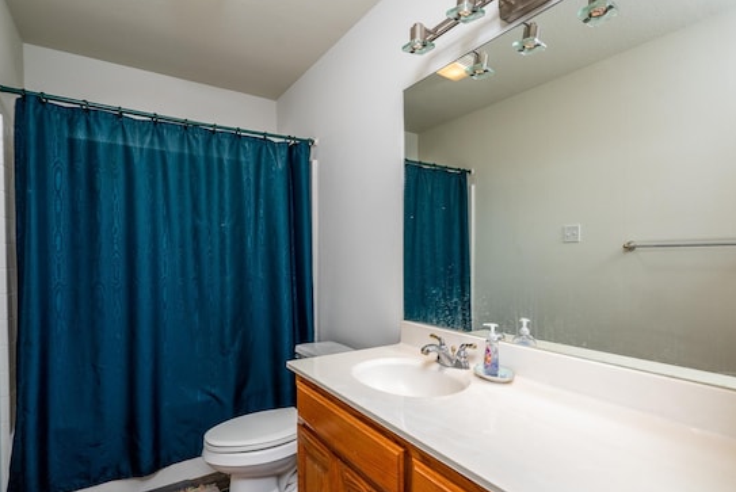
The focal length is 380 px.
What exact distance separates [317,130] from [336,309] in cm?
113

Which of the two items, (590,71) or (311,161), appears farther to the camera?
(311,161)

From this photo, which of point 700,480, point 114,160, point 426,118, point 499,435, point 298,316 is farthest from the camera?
point 298,316

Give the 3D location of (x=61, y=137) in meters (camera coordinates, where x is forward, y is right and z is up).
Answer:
(1.89, -1.42, 0.50)

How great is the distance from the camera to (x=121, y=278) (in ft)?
6.53

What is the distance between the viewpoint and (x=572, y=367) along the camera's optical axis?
3.36 ft

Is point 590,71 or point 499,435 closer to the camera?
point 499,435

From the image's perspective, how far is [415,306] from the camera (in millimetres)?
1664

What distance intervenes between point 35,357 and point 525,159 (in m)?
2.25

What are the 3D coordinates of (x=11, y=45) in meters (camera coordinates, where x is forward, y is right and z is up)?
(2.05, -1.77, 0.99)

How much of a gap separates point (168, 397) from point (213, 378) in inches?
8.9

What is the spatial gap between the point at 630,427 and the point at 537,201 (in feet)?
2.34

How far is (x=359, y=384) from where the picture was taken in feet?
3.83

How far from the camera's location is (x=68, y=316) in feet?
6.14

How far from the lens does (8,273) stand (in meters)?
1.87

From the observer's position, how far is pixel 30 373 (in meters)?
1.77

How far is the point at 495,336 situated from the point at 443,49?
3.72ft

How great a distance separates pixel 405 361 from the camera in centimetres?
142

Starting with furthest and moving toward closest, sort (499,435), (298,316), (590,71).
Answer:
(298,316) > (590,71) > (499,435)

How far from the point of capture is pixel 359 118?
2.03 meters

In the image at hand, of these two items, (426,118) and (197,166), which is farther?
(197,166)

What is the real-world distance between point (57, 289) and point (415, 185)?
1734 millimetres

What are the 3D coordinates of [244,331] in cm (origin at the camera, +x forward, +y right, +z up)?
(225, -72, -51)
